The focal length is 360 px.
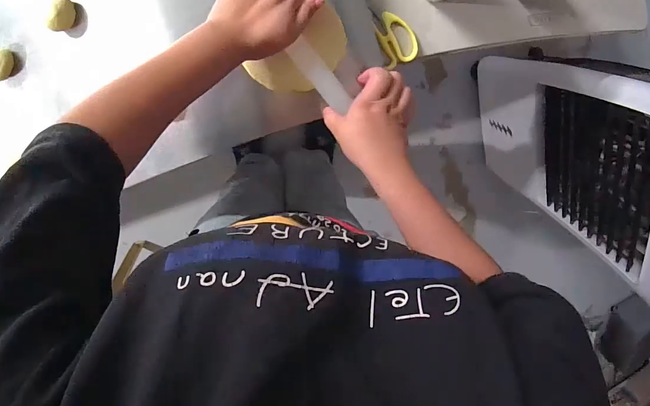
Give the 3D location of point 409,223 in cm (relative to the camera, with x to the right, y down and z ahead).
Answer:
(8.7, 2.0, 36.6)

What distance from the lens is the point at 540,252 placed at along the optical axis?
63.76 inches

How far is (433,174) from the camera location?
131.9cm

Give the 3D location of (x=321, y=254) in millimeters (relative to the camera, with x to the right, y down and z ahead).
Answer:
(-2, 30, 208)

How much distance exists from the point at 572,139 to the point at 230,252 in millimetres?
870

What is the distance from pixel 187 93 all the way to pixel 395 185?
0.728 feet

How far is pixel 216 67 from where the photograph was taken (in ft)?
1.005

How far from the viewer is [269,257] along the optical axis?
190 millimetres

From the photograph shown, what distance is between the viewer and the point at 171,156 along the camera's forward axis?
0.437m

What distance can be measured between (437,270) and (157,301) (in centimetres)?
16.4

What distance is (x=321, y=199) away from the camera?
997mm

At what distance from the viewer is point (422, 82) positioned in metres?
1.204

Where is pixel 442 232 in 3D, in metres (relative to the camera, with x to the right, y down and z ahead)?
(0.125, 0.031, 0.368)

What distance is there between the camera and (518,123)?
0.960 meters

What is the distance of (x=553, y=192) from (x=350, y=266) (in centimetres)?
88.9

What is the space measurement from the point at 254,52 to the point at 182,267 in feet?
0.755

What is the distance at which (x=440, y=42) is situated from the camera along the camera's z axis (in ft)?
1.427
